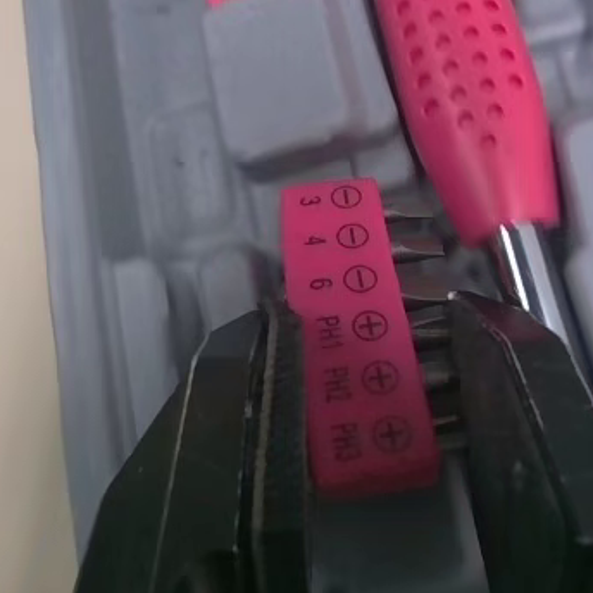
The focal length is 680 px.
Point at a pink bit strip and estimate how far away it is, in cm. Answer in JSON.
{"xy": [355, 331], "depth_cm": 9.4}
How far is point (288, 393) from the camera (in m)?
0.07
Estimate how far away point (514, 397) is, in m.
0.07
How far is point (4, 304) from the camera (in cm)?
12.9
